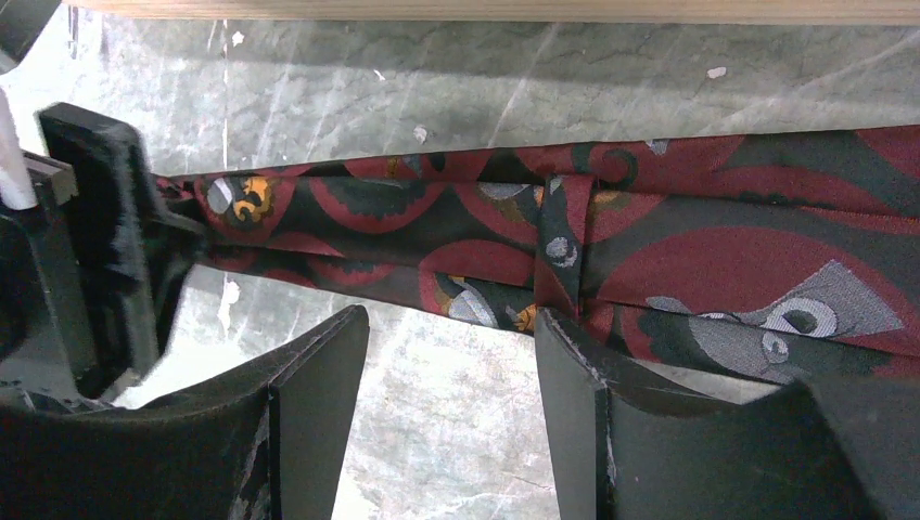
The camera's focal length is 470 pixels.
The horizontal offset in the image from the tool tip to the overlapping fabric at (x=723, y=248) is 3.0 in to the right.
